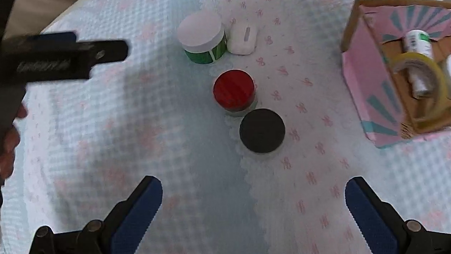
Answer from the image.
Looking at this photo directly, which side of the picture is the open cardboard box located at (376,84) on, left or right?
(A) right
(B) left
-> (A)
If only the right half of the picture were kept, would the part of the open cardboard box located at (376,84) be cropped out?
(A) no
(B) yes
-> (A)
